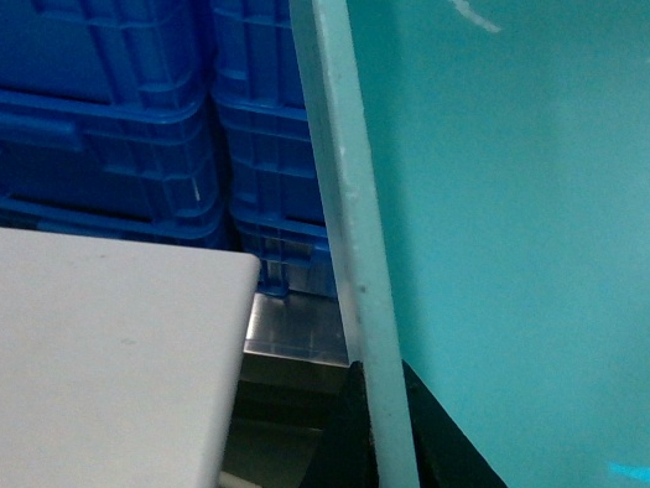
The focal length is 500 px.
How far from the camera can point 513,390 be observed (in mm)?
150

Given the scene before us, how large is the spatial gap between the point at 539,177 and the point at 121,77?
1.226 ft

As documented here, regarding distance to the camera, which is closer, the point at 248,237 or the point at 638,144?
the point at 638,144

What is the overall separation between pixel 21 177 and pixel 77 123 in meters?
0.13

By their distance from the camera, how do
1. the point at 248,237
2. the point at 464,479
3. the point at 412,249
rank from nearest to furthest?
the point at 464,479 → the point at 412,249 → the point at 248,237

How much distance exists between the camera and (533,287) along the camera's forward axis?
0.515 ft

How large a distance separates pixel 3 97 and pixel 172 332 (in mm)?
280

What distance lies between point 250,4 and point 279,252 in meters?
0.31

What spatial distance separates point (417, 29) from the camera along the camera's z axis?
0.17 meters

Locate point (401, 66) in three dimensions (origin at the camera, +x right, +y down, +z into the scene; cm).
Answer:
(2.5, -5.7, 16.4)

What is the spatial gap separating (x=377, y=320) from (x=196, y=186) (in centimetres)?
47.0

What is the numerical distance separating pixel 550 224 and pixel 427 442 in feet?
0.37

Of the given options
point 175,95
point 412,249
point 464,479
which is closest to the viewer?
point 464,479

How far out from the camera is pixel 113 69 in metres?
0.42

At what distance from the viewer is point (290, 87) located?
43.8cm

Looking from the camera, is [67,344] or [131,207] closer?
[67,344]

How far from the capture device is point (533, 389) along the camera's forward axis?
0.15 metres

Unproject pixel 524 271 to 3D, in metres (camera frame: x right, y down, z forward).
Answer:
(0.063, 0.009, 0.158)

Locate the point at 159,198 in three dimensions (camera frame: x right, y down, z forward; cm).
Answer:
(-17.5, -4.7, 53.4)

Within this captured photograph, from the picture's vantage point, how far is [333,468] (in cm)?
6.6

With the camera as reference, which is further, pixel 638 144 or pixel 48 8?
pixel 48 8

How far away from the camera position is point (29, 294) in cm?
37.6

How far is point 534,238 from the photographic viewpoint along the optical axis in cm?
16.0
